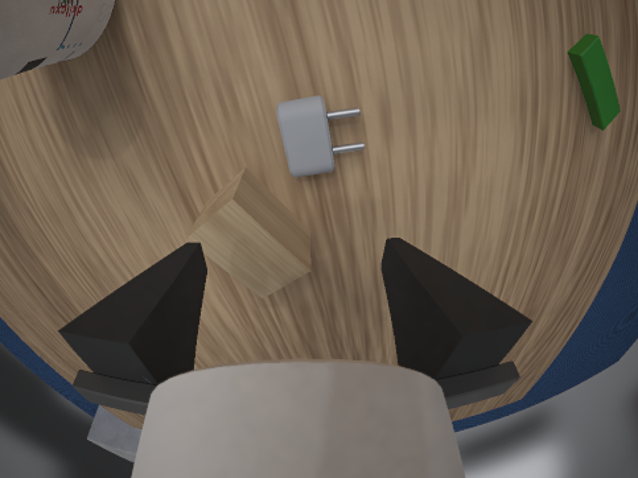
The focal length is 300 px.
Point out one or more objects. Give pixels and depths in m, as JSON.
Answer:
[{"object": "plug", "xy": [311, 135], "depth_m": 0.140}, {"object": "block", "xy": [252, 235], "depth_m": 0.151}, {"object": "can", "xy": [27, 37], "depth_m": 0.057}]

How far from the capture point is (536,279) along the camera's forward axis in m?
0.242

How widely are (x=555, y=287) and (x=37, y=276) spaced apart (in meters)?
0.558

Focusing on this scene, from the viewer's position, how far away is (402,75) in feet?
0.456

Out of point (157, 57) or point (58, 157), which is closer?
point (157, 57)

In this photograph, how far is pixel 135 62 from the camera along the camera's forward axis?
0.124m

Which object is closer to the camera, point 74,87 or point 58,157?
point 74,87

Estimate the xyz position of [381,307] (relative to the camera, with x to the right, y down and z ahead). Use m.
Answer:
(0.053, 0.057, 0.247)

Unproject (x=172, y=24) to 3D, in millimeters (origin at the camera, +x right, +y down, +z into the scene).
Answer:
(-73, -110, 114)

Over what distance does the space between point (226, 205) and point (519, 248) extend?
22.8cm

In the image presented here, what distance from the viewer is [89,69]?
12.0cm

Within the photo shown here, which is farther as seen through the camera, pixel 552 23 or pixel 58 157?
pixel 58 157

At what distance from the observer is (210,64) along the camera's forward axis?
0.428 ft

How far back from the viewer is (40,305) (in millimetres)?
258

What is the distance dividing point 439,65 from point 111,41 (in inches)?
7.17

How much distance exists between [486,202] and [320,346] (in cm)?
19.6

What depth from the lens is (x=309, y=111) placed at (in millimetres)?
133

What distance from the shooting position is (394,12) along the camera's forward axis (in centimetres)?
11.8
